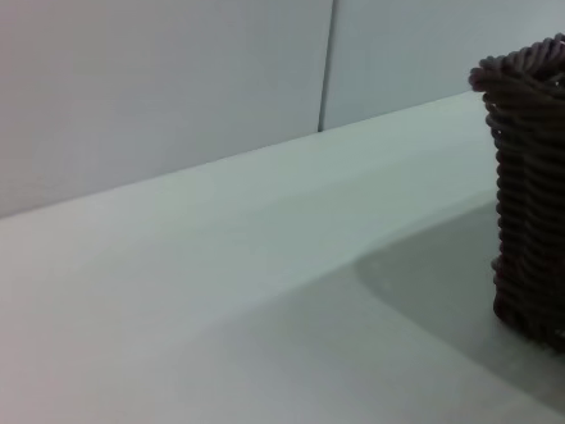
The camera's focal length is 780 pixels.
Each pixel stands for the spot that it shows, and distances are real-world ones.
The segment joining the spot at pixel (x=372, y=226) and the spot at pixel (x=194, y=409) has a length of 215 mm.
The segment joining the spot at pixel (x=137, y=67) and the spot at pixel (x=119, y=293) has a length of 161 mm.
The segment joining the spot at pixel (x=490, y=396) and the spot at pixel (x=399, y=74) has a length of 376 mm.
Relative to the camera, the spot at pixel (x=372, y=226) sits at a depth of 544 mm.
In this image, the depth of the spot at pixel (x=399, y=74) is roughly 704 mm.
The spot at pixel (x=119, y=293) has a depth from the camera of 453 mm.
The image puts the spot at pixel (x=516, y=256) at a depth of 420 mm.
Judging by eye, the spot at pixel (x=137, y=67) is 525 mm from the camera.
